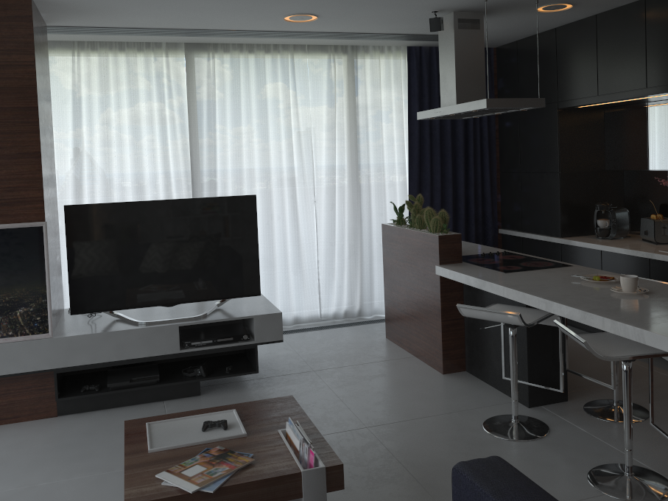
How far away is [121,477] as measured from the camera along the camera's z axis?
3.29 metres

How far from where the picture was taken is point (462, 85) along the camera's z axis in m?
4.69

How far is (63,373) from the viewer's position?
14.5 feet

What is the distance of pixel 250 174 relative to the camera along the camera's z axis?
576 centimetres

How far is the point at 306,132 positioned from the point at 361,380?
94.8 inches

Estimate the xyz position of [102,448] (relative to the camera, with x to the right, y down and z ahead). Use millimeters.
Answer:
(-1255, 1064, 3628)

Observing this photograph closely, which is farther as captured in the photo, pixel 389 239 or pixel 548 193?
pixel 548 193

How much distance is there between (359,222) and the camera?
6.11m

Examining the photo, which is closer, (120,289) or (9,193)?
(9,193)

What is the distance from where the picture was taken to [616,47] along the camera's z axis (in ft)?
15.5

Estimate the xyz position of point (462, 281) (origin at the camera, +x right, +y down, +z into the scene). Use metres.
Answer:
(0.81, 0.19, 4.12)

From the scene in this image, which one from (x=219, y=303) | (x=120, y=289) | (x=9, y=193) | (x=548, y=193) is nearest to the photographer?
(x=9, y=193)

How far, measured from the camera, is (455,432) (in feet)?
11.9

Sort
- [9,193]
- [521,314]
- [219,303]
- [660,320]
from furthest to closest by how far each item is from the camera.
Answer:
[219,303]
[9,193]
[521,314]
[660,320]

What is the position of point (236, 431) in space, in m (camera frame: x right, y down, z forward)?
(-0.42, 0.78, 2.90)

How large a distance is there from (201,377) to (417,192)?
286 cm

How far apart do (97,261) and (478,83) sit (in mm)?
2941

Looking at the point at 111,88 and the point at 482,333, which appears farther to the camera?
the point at 111,88

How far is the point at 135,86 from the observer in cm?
537

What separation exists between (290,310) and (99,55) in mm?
2754

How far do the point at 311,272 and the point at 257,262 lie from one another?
61.8 inches

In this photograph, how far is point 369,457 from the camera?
339 centimetres

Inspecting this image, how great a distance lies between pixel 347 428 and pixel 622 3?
3.52 meters
